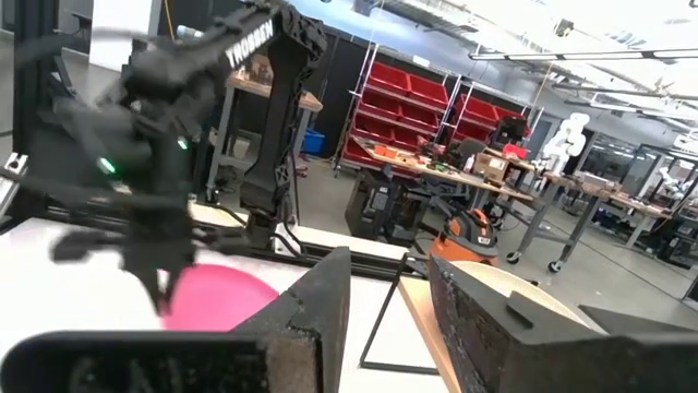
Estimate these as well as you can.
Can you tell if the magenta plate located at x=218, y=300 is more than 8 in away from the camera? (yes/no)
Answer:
yes
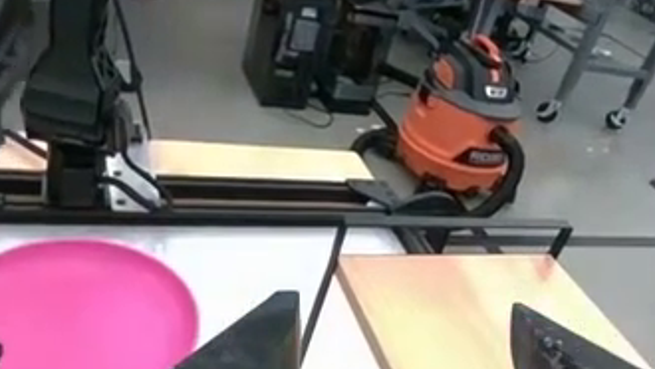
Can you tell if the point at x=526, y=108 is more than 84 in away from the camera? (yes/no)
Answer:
yes
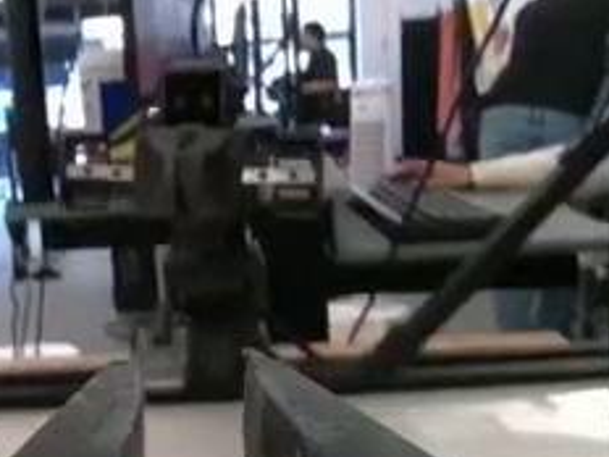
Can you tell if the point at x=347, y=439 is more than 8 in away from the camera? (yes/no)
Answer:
no
